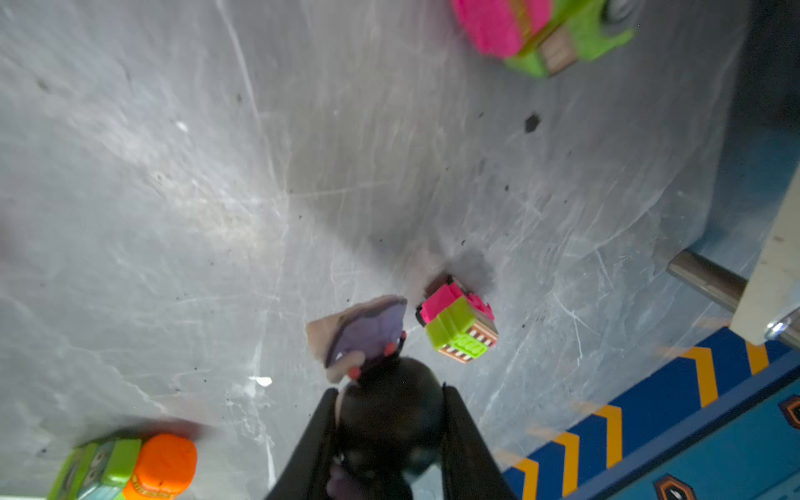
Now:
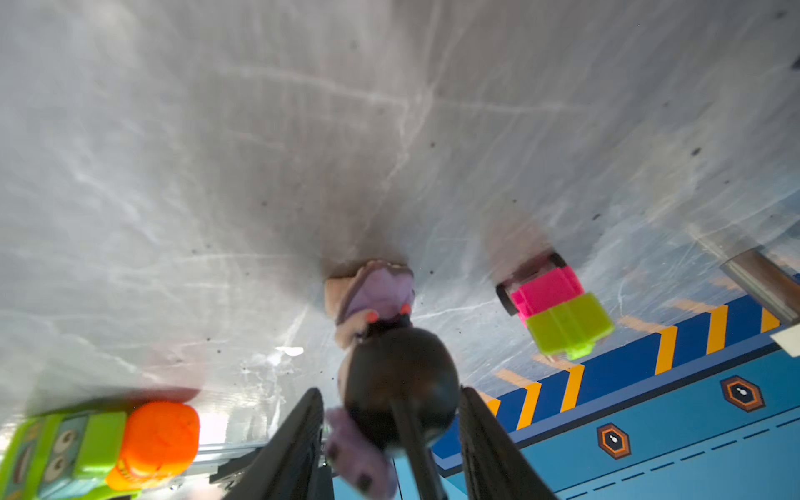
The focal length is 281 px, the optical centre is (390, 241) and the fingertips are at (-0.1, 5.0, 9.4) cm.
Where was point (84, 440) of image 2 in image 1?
[111, 457]
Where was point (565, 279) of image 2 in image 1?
[450, 294]
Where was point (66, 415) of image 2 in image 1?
[101, 441]
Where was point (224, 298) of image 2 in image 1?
[201, 332]
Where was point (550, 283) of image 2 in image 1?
[440, 297]
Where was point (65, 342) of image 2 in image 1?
[104, 371]
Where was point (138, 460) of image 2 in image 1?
[146, 476]
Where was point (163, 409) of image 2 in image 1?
[168, 439]
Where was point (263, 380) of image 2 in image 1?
[247, 414]
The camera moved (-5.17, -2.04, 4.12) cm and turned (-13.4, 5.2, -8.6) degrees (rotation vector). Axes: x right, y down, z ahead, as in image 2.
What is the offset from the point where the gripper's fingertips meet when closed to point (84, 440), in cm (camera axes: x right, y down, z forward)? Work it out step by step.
Match in image 1: (111, 457)
Lens distortion: small
With the camera's turn undone = (111, 457) rotated by (13.4, -5.2, 8.6) degrees = (72, 340)
Parallax in y = 340 - 440 = -100 px
Pixels from centre = 340 - 241 = 99 px
Depth = (focal length × move down - pixels from centre × move ahead) / parallax = (281 × (-2.04) - 99 × 4.12) / (-100) = (-573.24 - 407.88) / (-100) = -981.12 / (-100) = 9.8 cm
Right of the camera ≈ -10.7 cm
Down from the camera ≈ 6.5 cm
From the fingertips = (right, down, depth) - fingertips = (-10.7, 6.5, 9.8) - (-0.1, 5.0, 9.4) = (-10.6, 1.5, 0.4) cm
Between the fingers? no
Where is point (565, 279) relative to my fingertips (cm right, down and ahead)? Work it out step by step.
Match in image 1: (450, 294)
Lens distortion: small
With the camera's turn undone = (450, 294) rotated by (13.4, -5.2, 8.6) degrees = (419, 234)
Parallax in x = 419 - 565 = -146 px
Pixels from centre = 419 - 390 = 29 px
Depth = (focal length × move right - pixels from centre × move ahead) / parallax = (281 × (-5.17) - 29 × 4.12) / (-146) = (-1452.77 - 119.48) / (-146) = -1572.25 / (-146) = 10.8 cm
Right of the camera = (x - centre x) × depth / focal length = (565 - 390) × 10.8 / 281 = 6.7 cm
Down from the camera = (y - centre y) × depth / focal length = (279 - 241) × 10.8 / 281 = 1.5 cm
From the fingertips = (right, down, depth) - fingertips = (6.7, 1.5, 10.8) - (-0.1, 5.0, 9.4) = (6.8, -3.5, 1.4) cm
Between the fingers? no
